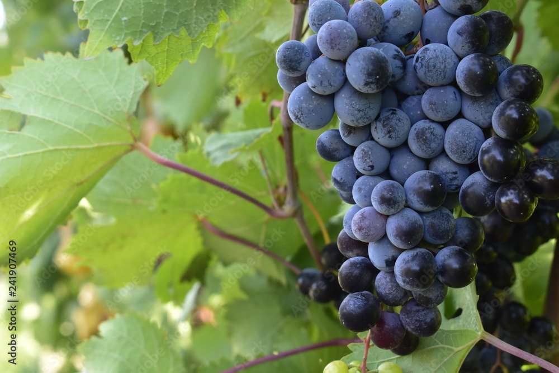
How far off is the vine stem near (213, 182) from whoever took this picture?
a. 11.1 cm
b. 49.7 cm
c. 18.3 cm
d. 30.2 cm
d

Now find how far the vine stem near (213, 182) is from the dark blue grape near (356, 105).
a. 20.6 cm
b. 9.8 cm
b

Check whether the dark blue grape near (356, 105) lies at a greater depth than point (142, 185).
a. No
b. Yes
a

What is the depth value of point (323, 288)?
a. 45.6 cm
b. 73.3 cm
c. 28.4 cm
c

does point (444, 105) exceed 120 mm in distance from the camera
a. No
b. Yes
b

